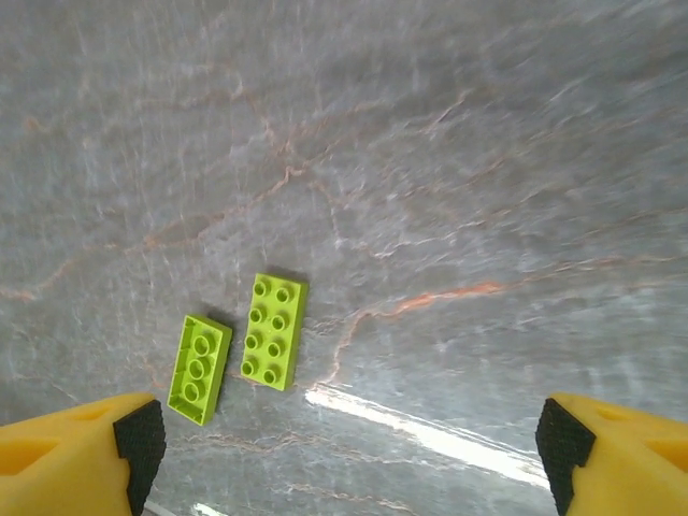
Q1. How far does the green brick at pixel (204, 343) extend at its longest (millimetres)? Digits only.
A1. 66

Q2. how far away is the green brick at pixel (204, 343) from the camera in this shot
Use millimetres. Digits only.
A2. 270

